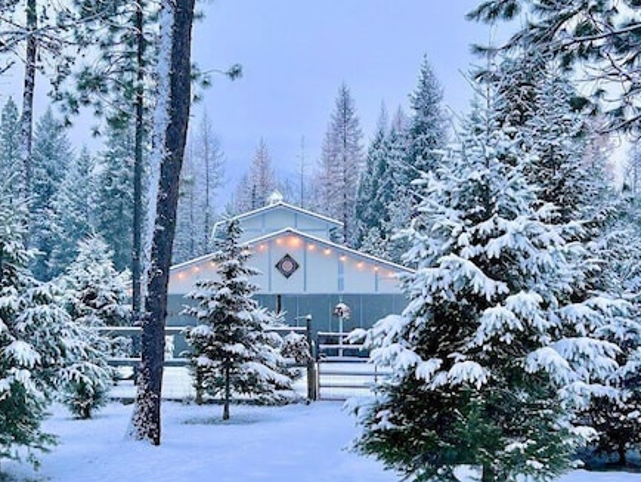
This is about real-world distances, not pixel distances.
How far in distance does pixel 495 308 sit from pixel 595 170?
785cm

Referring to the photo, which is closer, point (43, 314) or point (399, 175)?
point (43, 314)

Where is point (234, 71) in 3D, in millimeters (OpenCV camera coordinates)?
(-2220, -4307, 18092)

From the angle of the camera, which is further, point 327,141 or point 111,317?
point 327,141

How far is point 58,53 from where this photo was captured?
10.7 m

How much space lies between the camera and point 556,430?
6.97 metres

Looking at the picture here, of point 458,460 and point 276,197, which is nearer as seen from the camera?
point 458,460

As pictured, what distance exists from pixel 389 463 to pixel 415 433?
15.7 inches

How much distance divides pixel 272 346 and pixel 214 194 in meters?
57.4

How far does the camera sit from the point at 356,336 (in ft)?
24.4

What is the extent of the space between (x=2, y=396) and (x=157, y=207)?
140 inches

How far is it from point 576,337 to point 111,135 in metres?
39.3

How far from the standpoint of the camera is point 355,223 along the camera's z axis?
62033 mm

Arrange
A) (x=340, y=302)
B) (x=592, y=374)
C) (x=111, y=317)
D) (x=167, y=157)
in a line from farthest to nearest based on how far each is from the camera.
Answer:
(x=340, y=302) > (x=111, y=317) > (x=167, y=157) > (x=592, y=374)

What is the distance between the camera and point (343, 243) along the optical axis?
5737 cm

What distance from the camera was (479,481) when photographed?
7.26m

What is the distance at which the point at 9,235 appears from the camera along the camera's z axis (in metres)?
8.45

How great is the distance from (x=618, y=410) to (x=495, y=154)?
5.24m

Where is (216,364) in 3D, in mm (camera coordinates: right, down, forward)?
(-2112, 2502, 14007)

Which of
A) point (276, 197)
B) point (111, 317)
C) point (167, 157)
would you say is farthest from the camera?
point (276, 197)

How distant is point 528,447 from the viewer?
22.0ft

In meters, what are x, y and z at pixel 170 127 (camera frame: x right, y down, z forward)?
(-2.21, -1.66, 10.31)

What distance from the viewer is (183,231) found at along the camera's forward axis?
61563mm
